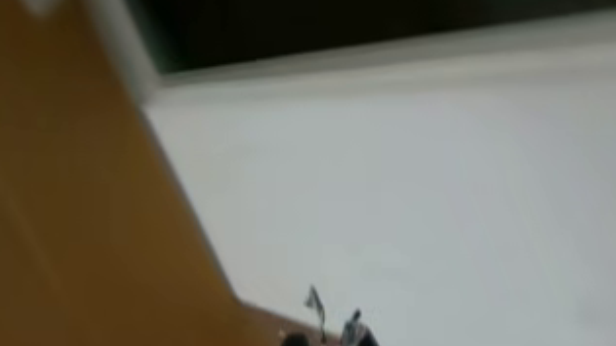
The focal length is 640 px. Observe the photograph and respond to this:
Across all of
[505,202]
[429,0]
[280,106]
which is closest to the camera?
[505,202]

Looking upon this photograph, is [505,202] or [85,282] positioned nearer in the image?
[505,202]

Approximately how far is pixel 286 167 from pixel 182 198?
11.76 inches

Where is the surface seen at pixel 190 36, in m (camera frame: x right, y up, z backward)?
(-0.163, 0.191, -0.879)

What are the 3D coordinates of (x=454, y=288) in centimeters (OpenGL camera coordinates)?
(14.4, -11.3, -62.8)

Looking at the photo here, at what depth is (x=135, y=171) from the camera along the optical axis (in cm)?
93.6

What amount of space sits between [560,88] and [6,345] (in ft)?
2.48

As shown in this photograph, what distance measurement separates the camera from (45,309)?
0.87 meters

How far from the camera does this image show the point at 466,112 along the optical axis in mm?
507

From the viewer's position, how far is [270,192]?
795 mm

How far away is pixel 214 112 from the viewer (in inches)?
31.37

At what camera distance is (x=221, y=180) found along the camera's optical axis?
878mm

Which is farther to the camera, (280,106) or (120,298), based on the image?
(120,298)

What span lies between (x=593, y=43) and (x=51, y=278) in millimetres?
740

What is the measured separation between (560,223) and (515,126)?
0.283ft

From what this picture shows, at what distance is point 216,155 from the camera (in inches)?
33.50

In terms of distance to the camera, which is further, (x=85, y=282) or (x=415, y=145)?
(x=85, y=282)

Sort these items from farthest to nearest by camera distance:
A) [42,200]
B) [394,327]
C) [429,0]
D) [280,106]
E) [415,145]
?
[42,200], [394,327], [280,106], [429,0], [415,145]

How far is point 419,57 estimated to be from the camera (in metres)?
0.54

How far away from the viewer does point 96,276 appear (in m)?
0.91

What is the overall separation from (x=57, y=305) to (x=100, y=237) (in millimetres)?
108

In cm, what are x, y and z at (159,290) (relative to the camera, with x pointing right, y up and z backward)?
(-22.5, -17.7, -96.9)

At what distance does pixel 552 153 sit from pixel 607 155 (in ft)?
0.14
